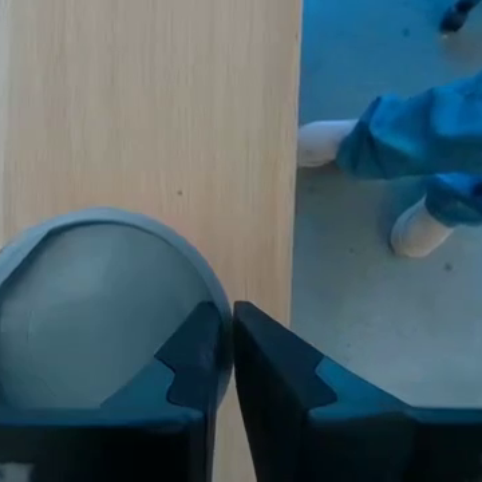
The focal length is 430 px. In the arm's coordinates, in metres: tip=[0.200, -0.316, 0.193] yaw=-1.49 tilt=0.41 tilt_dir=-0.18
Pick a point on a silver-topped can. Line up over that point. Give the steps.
Silver-topped can: at (182, 289)
Where the gripper would land: (190, 302)
Gap right in the image ≈ -0.008 m
Gap up in the image ≈ 0.008 m
Image right, in the arm's axes = (cos(yaw), sin(yaw)) = (cos(-1.49), sin(-1.49)) = (0.081, -0.997)
Image up, in the arm's axes = (-sin(yaw), cos(yaw)) = (0.997, 0.081)
Move = gap right · image right + gap up · image up = -0.008 · (0.081, -0.997) + 0.008 · (0.997, 0.081) = (0.007, 0.009) m
New position = tip + move = (0.200, -0.316) + (0.007, 0.009) = (0.207, -0.307) m
Length of the move = √(0.007² + 0.009²) = 0.011 m
Already lined up (within 0.02 m)? 0.011 < 0.02, so yes
